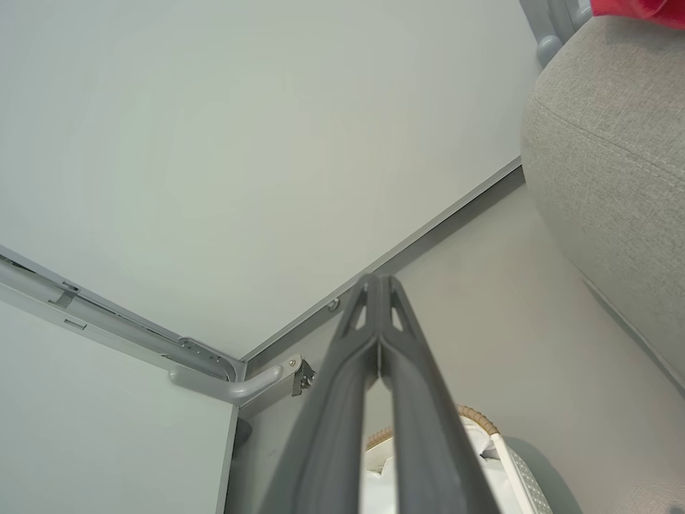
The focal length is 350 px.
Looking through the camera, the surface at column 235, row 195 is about 0.658 meters away.
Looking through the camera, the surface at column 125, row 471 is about 0.596 meters away.
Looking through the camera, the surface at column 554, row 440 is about 0.419 meters away.
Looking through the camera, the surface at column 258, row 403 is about 0.888 meters away.
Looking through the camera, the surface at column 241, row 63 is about 0.529 meters away.
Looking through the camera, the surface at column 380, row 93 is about 0.564 meters away.
